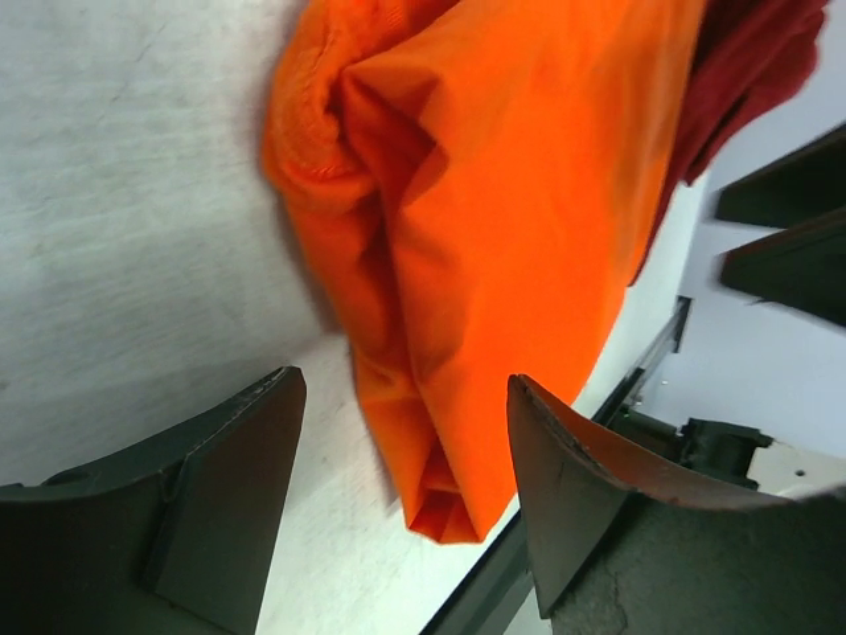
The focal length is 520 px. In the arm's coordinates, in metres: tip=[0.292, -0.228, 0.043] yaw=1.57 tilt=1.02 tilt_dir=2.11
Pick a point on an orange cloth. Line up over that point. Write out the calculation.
Orange cloth: at (465, 152)
Spot straight below the gripper: (327, 353)
Offset right in the image ≈ 0.014 m
Offset up in the image ≈ 0.062 m
Image right, in the arm's axes = (cos(yaw), sin(yaw)) = (cos(1.57), sin(1.57)) = (0.001, 1.000)
Image up, in the arm's axes = (-sin(yaw), cos(yaw)) = (-1.000, 0.001)
Move = offset right × image right + offset up × image up = 0.014 × (0.001, 1.000) + 0.062 × (-1.000, 0.001) = (-0.062, 0.014) m
Goal = tip + move = (0.292, -0.228) + (-0.062, 0.014) = (0.230, -0.214) m
Length of the move = √((-0.062)² + 0.014²) = 0.064 m
Lined up before moving (within 0.02 m)? 0.064 ≥ 0.02, so no
